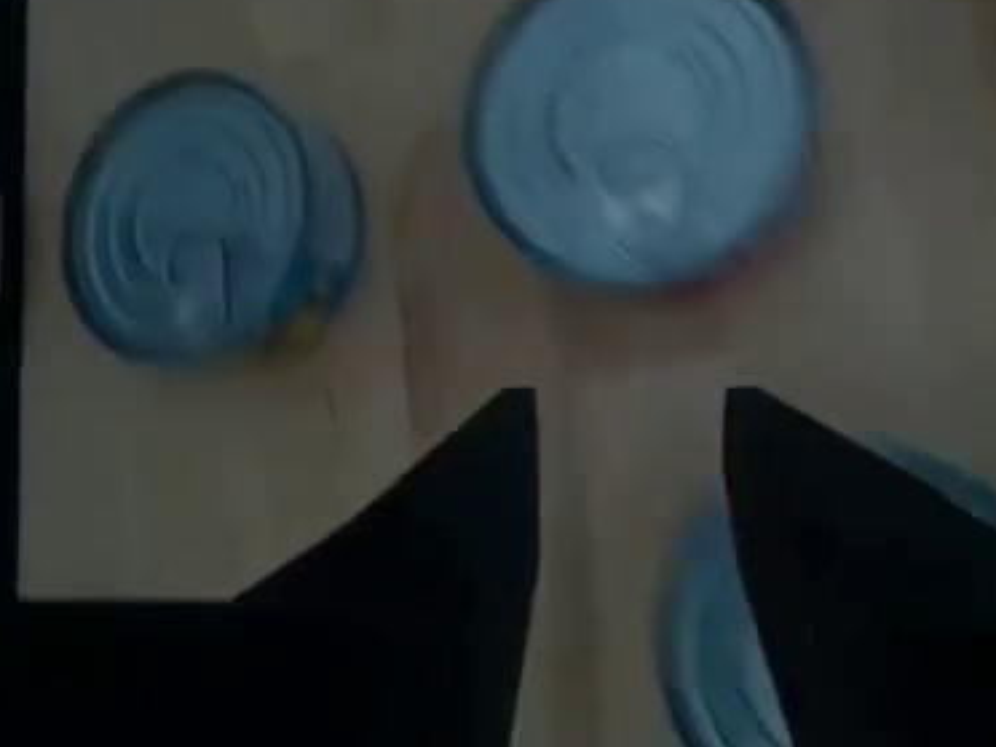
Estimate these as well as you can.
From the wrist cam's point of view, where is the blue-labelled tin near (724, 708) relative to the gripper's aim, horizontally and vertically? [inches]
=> 1.0 in right, then 3.6 in down.
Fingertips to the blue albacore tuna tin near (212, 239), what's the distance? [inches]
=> Approximately 6.7 in.
